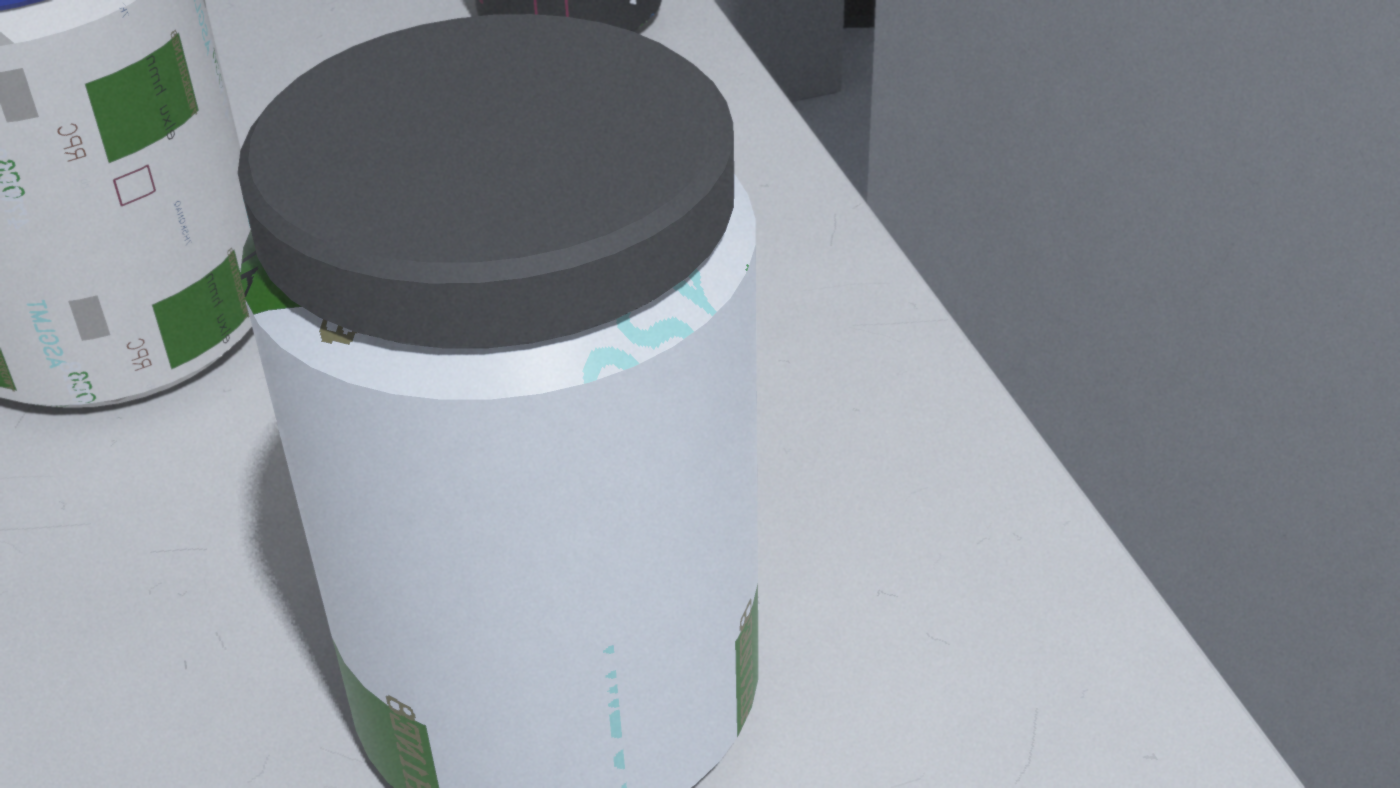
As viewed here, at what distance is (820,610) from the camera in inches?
13.81

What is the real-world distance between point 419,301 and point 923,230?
805 millimetres

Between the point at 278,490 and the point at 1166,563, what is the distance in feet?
1.769

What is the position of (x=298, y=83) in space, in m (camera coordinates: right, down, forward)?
(-0.064, -0.049, 0.264)

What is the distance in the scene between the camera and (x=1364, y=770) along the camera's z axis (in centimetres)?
68.6

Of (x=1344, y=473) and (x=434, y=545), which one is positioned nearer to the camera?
(x=434, y=545)

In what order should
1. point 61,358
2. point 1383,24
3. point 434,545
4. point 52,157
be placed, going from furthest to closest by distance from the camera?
point 1383,24 → point 61,358 → point 52,157 → point 434,545

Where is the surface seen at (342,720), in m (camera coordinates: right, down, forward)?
(-0.072, 0.065, 0.332)

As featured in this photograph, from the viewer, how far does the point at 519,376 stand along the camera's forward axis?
0.770 ft

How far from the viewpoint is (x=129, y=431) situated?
0.401 metres

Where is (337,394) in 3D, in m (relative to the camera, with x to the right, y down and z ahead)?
(-0.053, 0.000, 0.241)

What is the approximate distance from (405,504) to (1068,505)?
0.176 m

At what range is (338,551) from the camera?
10.64 inches

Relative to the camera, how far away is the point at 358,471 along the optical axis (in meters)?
0.251

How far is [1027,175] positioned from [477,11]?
395mm

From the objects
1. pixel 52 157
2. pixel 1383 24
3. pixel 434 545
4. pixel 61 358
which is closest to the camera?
pixel 434 545

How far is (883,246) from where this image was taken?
0.451 m

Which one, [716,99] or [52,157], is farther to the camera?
[52,157]

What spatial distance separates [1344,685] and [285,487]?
0.482 m

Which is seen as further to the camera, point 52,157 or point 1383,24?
point 1383,24

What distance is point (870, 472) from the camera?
15.06 inches

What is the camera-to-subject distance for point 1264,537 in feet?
2.358

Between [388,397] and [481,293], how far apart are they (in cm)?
2.3
